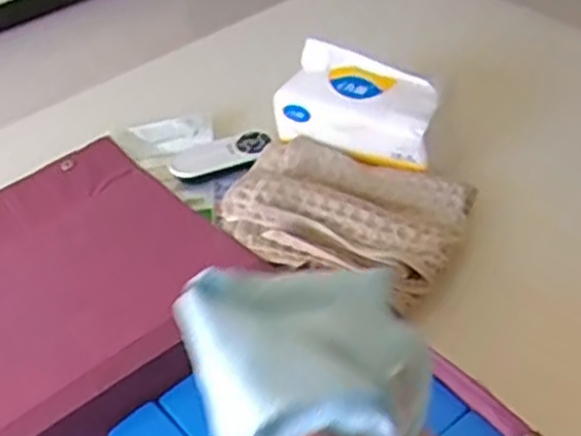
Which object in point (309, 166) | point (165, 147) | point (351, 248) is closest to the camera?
point (351, 248)

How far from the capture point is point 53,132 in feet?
3.62

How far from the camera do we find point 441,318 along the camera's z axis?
2.862 ft

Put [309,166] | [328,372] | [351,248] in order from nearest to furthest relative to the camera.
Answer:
1. [328,372]
2. [351,248]
3. [309,166]

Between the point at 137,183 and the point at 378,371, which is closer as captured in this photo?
the point at 378,371

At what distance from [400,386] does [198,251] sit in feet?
1.22

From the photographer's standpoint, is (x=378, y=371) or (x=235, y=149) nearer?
(x=378, y=371)

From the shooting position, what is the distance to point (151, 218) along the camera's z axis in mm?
722

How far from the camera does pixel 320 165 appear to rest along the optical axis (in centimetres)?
72.7

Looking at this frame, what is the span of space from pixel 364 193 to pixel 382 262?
0.11 metres

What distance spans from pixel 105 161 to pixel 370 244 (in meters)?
0.33

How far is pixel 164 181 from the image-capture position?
75.9 centimetres

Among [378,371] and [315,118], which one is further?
[315,118]

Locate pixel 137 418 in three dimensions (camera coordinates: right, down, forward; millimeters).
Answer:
(-101, 133, 487)

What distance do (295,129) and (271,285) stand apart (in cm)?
41.9

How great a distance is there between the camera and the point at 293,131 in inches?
29.55

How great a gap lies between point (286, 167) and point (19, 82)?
1.75 meters

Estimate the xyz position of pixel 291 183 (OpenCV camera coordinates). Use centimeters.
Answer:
(0.1, -3.2, 67.6)

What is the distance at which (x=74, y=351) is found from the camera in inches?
22.74

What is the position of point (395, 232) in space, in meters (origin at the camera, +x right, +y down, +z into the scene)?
(0.091, 0.013, 0.627)

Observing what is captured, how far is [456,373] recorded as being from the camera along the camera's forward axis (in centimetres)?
46.6

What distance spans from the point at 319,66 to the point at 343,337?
1.521 ft

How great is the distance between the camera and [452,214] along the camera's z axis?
2.154 ft
